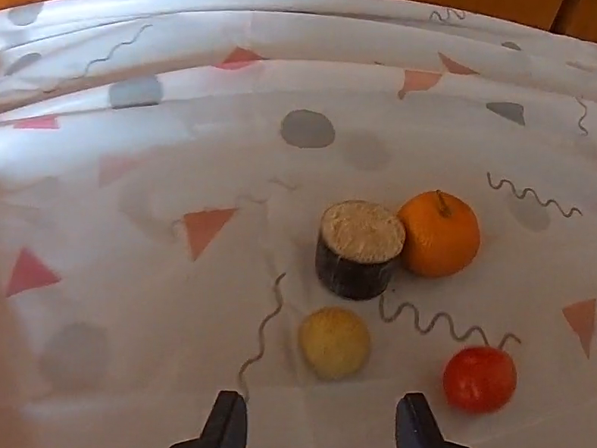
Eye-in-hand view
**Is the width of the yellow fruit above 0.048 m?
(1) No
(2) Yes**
1

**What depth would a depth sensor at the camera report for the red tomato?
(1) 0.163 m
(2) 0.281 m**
1

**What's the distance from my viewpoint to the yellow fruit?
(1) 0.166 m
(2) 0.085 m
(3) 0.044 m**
1

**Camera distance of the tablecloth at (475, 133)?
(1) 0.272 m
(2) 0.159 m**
1

